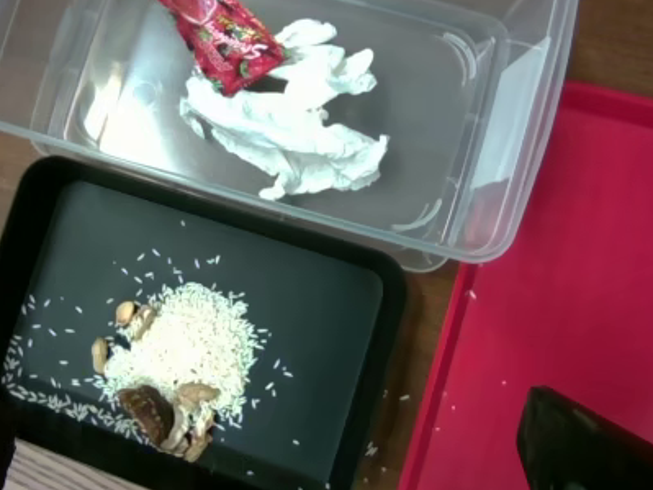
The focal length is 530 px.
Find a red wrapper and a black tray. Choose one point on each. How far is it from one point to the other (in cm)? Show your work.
Red wrapper: pixel (238, 51), depth ≈ 36.2 cm
Black tray: pixel (92, 218), depth ≈ 39.2 cm
Offset in the image plane ≈ 15.7 cm
Depth offset = 39.2 - 36.2 = 3.0 cm
Distance = √(offset in the image plane² + depth offset²) = √(15.7² + 3.0²) = 16.0 cm
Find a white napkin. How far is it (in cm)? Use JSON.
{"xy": [321, 158], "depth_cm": 34.9}
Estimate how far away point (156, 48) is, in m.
0.403
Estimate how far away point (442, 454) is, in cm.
35.2
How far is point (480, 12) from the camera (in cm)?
36.7
